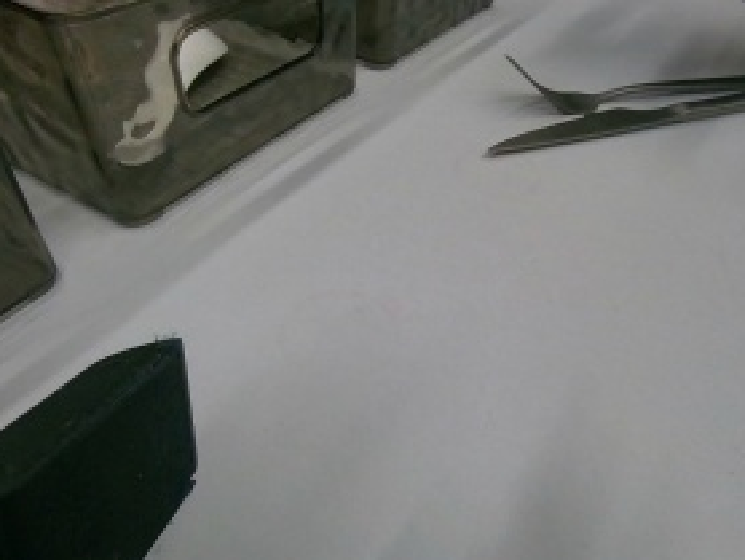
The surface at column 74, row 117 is 5 cm above the table.
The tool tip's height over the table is 6 cm.
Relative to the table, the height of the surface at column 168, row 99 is 4 cm.
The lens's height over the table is 15 cm.
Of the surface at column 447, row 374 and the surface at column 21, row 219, the surface at column 447, row 374 is lower.
